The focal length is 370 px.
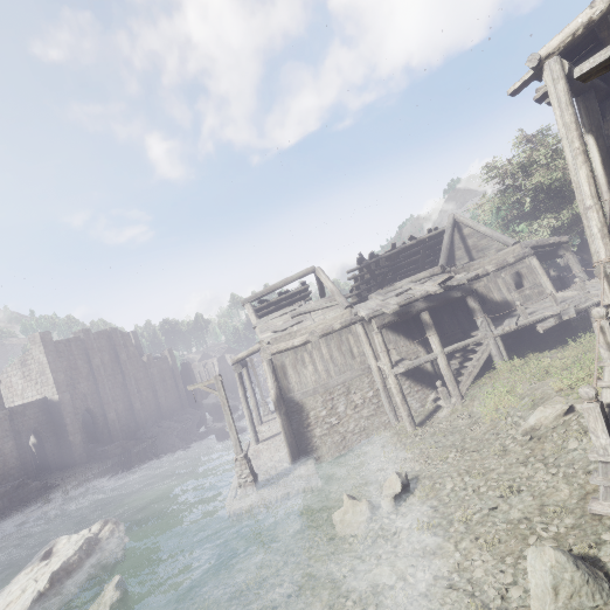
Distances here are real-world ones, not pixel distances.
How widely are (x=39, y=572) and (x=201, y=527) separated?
5.72 m

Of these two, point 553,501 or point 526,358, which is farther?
point 526,358

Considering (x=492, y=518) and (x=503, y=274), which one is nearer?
(x=492, y=518)

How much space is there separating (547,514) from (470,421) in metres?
7.02

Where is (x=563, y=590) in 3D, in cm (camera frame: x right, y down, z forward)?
(362, 402, 527)

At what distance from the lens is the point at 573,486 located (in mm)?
7737

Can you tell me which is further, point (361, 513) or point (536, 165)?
point (536, 165)

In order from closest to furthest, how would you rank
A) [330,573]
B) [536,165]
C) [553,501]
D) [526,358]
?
[553,501], [330,573], [526,358], [536,165]

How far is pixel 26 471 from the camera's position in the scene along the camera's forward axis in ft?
96.4

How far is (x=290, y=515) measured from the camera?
1317cm

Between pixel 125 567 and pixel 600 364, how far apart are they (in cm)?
1699

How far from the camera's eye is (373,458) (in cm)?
1521

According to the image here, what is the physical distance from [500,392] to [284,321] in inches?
410

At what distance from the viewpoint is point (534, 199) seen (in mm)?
24984

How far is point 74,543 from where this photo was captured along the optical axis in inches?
534

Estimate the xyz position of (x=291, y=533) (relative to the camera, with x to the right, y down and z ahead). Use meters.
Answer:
(-0.46, 7.47, 11.93)

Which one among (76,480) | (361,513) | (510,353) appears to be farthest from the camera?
(76,480)

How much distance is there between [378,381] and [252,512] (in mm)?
8107

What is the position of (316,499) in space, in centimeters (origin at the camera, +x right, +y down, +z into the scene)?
(39, 732, 1379)

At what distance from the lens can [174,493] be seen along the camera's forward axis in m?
21.5

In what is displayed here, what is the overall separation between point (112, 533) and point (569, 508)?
1567cm

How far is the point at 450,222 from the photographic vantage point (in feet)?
76.9

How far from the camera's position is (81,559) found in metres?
12.4
